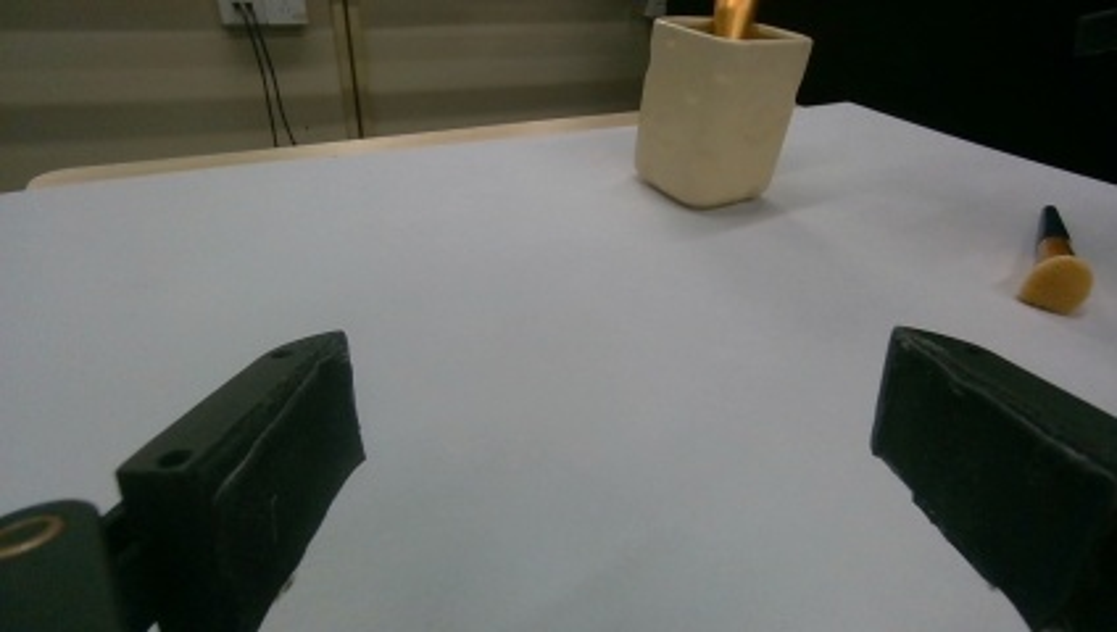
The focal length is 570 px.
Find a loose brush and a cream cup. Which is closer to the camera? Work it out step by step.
Loose brush: at (1055, 272), depth ≈ 31.4 cm
Cream cup: at (720, 111), depth ≈ 34.8 cm
Comparison: 31.4 < 34.8
Closer: loose brush
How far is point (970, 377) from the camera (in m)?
0.07
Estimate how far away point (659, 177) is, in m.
0.40
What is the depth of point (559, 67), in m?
1.69
